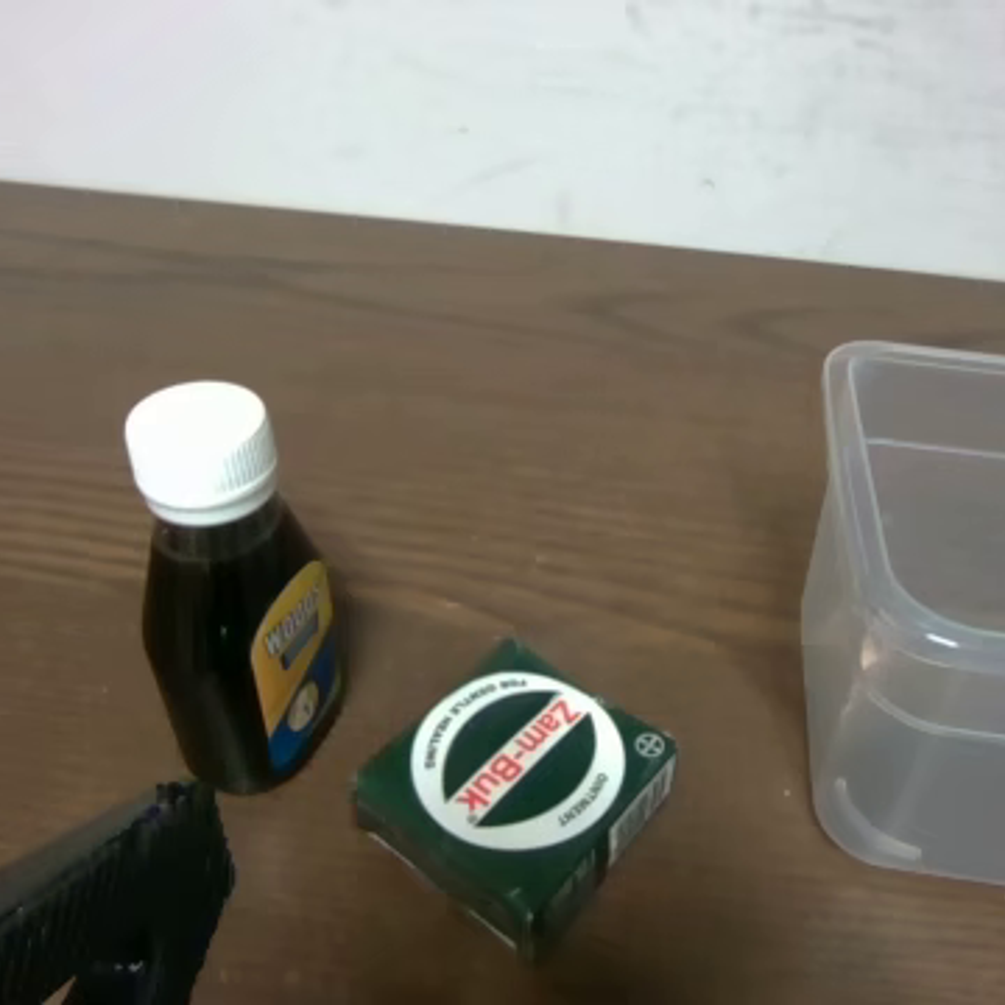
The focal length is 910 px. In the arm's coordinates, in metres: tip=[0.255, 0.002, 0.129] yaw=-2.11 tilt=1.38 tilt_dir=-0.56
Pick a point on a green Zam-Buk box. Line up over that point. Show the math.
Green Zam-Buk box: pixel (509, 794)
Spot straight below the gripper: below the picture
Error right in the picture ≈ -0.018 m
Error up in the picture ≈ 0.084 m
Picture right, in the arm's axes = (cos(yaw), sin(yaw)) = (cos(-2.11), sin(-2.11)) = (-0.513, -0.858)
Picture up, in the arm's axes = (-sin(yaw), cos(yaw)) = (0.858, -0.513)
Move = error right * picture right + error up * picture up = -0.018 * (-0.513, -0.858) + 0.084 * (0.858, -0.513) = (0.081, -0.028) m
Goal = tip + move = (0.255, 0.002) + (0.081, -0.028) = (0.336, -0.026) m
Distance to move = sqrt(0.081^2 + (-0.028)^2) = 0.086 m
Lined up before the move (within 0.02 m)? 0.086 >= 0.02, so no
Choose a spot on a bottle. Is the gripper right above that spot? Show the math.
Bottle: pixel (244, 637)
Spot straight below the gripper: below the picture
Error right in the picture ≈ -0.085 m
Error up in the picture ≈ 0.099 m
Picture right, in the arm's axes = (cos(yaw), sin(yaw)) = (cos(-2.11), sin(-2.11)) = (-0.513, -0.858)
Picture up, in the arm's axes = (-sin(yaw), cos(yaw)) = (0.858, -0.513)
Move = error right * picture right + error up * picture up = -0.085 * (-0.513, -0.858) + 0.099 * (0.858, -0.513) = (0.129, 0.022) m
Goal = tip + move = (0.255, 0.002) + (0.129, 0.022) = (0.384, 0.024) m
Distance to move = sqrt(0.129^2 + 0.022^2) = 0.131 m
Lined up (within 0.02 m)? 0.131 >= 0.02, so no
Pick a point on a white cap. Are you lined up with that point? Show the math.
White cap: pixel (194, 431)
Spot straight below the gripper: below the picture
Error right in the picture ≈ -0.093 m
Error up in the picture ≈ 0.113 m
Picture right, in the arm's axes = (cos(yaw), sin(yaw)) = (cos(-2.11), sin(-2.11)) = (-0.513, -0.858)
Picture up, in the arm's axes = (-sin(yaw), cos(yaw)) = (0.858, -0.513)
Move = error right * picture right + error up * picture up = -0.093 * (-0.513, -0.858) + 0.113 * (0.858, -0.513) = (0.145, 0.022) m
Goal = tip + move = (0.255, 0.002) + (0.145, 0.022) = (0.400, 0.024) m
Distance to move = sqrt(0.145^2 + 0.022^2) = 0.147 m
Lined up (within 0.02 m)? 0.147 >= 0.02, so no
